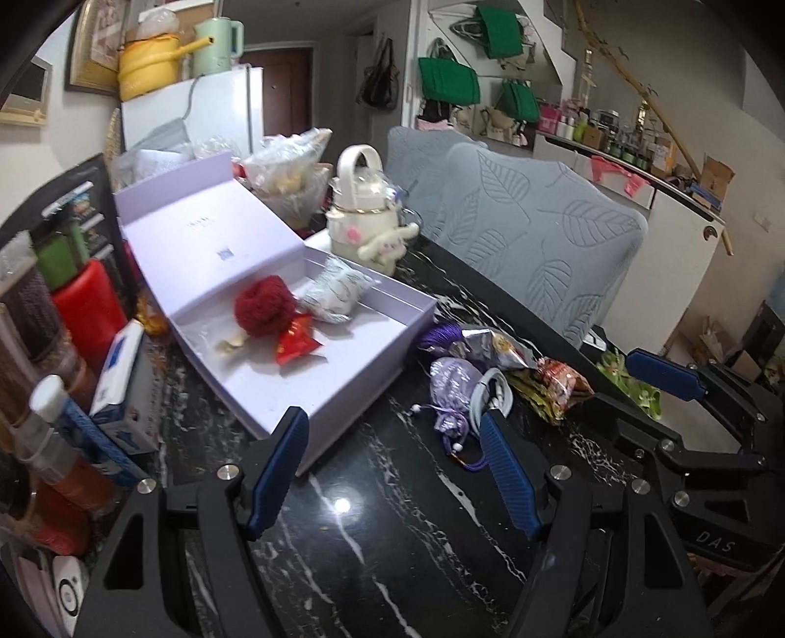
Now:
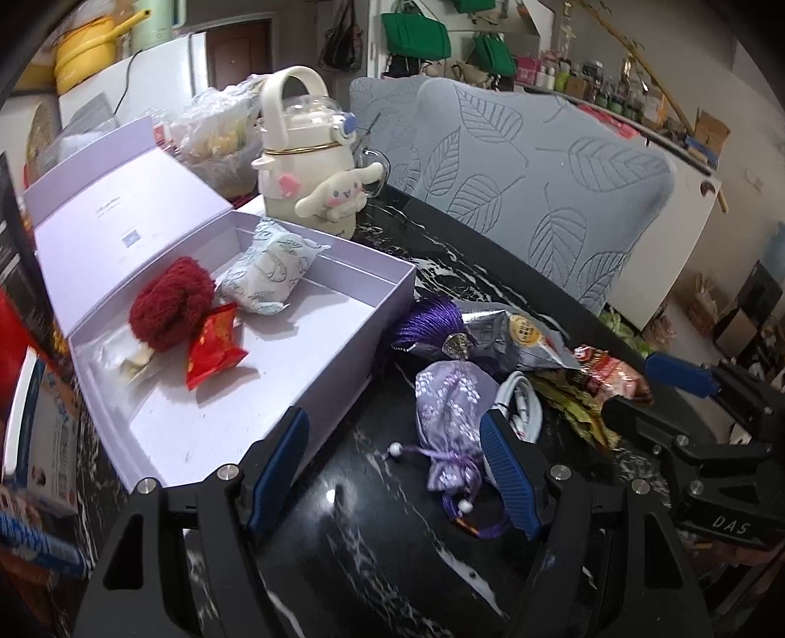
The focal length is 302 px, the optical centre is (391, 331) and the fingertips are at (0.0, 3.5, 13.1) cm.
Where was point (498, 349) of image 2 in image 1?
[485, 355]
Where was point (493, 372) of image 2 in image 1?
[481, 369]
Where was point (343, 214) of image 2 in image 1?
[388, 259]
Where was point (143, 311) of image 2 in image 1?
[251, 308]
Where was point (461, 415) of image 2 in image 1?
[457, 387]
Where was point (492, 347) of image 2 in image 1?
[481, 353]
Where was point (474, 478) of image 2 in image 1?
[464, 426]
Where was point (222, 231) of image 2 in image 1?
[296, 259]
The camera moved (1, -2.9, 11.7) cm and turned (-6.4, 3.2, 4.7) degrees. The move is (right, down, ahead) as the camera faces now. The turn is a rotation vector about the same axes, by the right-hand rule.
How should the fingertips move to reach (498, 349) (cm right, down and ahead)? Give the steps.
Same point in image 1: (485, 355)
Lens distortion: small
Without the rotation = (485, 355) rotated by (6.4, -3.2, -4.7) degrees = (467, 314)
Parallax in y = 314 − 349 = -35 px
Pixels from centre = 314 − 331 = -17 px
Depth = (focal length × move down − pixels from centre × move ahead) / parallax = (302 × (-2.9) − (-17) × 11.7) / (-35) = (-875.8 − (-198.9)) / (-35) = -676.9 / (-35) = 19.3 cm
Right of the camera ≈ 7.2 cm
Down from the camera ≈ 1.2 cm
Offset = (right, down, depth) − fingertips = (7.2, 1.2, 19.3) − (0.0, 3.5, 13.1) = (7.2, -2.3, 6.2) cm
Would the fingertips close on that exact spot? no
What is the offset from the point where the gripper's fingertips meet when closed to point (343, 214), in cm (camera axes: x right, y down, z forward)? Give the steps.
Same point in image 1: (388, 259)
Lens distortion: too large to triangulate
Depth ≈ 25.4 cm
Right of the camera ≈ -4.3 cm
Down from the camera ≈ -10.5 cm
Offset = (right, down, depth) − fingertips = (-4.3, -10.5, 25.4) − (0.0, 3.5, 13.1) = (-4.3, -14.0, 12.3) cm
Would the fingertips close on that exact spot? no
